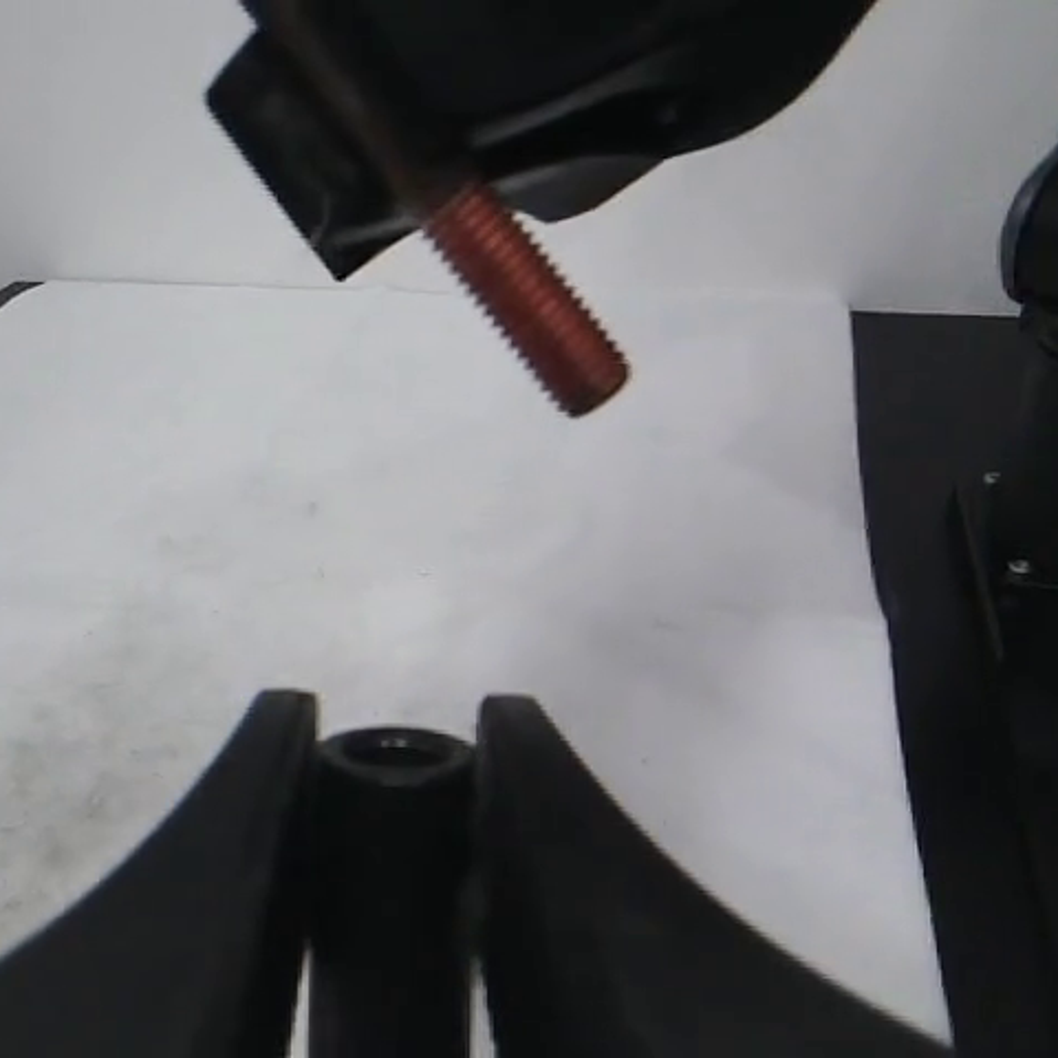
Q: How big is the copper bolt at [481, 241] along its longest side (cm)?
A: 2.7 centimetres
